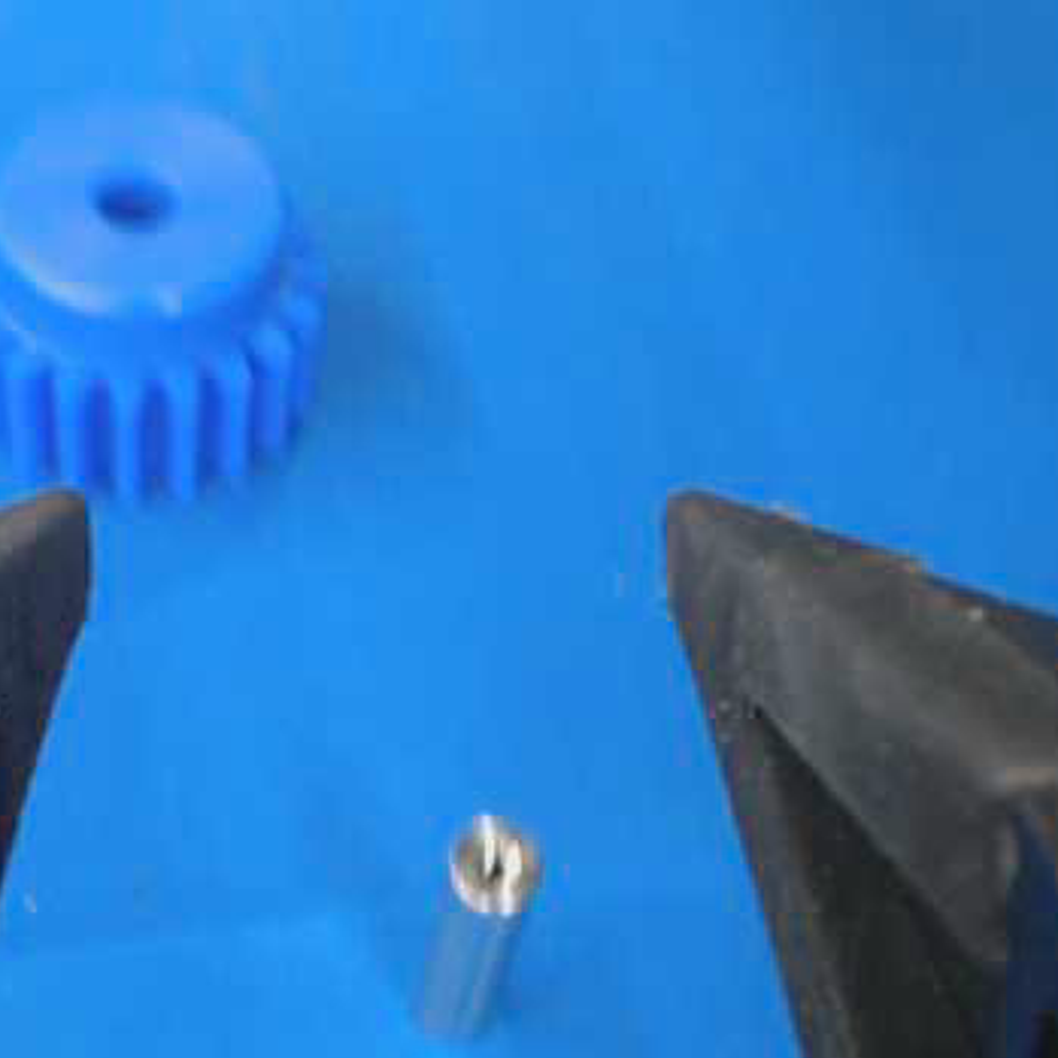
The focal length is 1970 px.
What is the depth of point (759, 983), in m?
0.29
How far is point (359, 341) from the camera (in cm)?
35.8
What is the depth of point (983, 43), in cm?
41.8
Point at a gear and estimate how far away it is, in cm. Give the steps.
Position in the image: (131, 274)
Opposite edges: (134, 107), (134, 498)
Apparent size = 498 - 107 = 391 px
Real size: about 6.5 cm
Distance from the camera = focal length * real size / apparent size = 1970 * 6.5 / 391 = 32.7 cm
